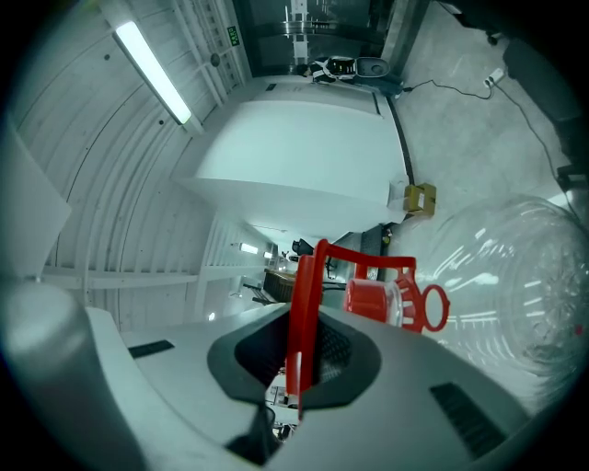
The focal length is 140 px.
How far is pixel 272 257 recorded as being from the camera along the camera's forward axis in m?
7.273

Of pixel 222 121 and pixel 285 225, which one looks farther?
pixel 285 225

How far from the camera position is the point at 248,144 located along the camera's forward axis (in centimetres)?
142.6

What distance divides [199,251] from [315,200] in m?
2.172

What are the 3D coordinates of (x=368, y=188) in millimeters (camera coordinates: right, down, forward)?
(711, -493, 1252)

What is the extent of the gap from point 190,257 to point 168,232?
646mm

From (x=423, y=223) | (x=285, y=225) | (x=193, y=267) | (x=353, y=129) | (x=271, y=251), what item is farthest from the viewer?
(x=271, y=251)

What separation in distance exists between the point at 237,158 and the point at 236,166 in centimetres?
12.3

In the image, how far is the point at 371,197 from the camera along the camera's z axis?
123.3 cm

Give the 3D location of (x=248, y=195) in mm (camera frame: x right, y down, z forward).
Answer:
(-630, -540, 1682)

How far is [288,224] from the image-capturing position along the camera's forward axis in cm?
274.5

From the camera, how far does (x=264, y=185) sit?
4.450 feet

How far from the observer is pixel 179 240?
1803 mm

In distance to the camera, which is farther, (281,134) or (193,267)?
(193,267)

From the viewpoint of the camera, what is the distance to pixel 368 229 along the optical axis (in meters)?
1.999

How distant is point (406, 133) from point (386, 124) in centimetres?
31.2

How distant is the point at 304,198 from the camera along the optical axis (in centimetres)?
148.5

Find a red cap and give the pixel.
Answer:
(373, 300)
